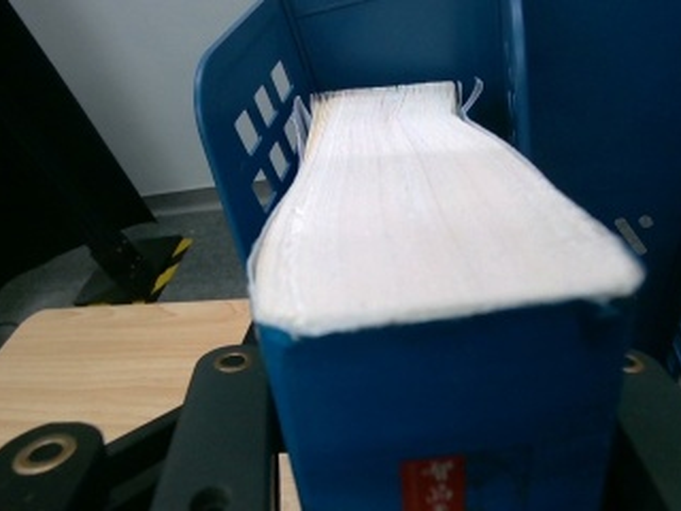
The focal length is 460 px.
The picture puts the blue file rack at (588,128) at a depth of 7.5 inches.
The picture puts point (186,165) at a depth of 66.4 inches.
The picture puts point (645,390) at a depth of 2.9 inches.
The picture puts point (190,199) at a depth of 69.8 inches.
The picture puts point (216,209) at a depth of 69.1 inches.
